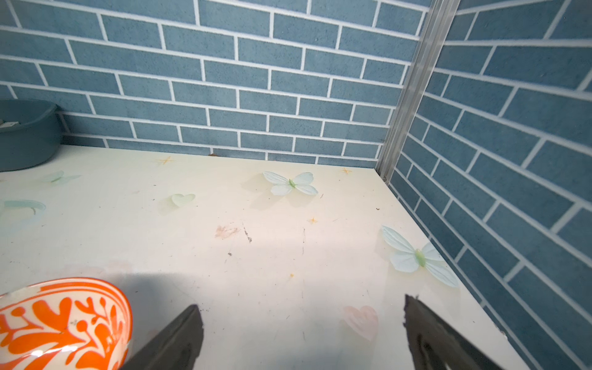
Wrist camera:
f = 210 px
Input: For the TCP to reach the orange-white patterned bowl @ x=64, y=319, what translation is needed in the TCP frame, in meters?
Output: 0.177 m to the left, 0.062 m down, 0.036 m forward.
